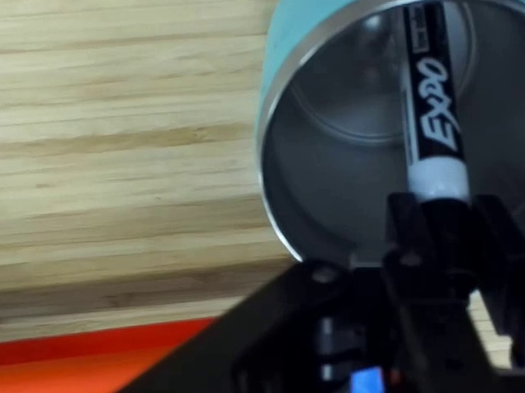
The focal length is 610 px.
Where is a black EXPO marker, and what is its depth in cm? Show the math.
Location: (437, 172)
Opposite edges: (403, 107), (455, 101)
Size in pixels = sqrt((455 - 403)**2 + (107 - 101)**2) = 52 px
True size ~ 1.5 cm
Depth = focal length * true size / size in pixels = 610 * 1.5 / 52 = 17.6 cm
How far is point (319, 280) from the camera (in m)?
0.118
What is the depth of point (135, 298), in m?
0.308
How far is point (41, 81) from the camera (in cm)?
25.4
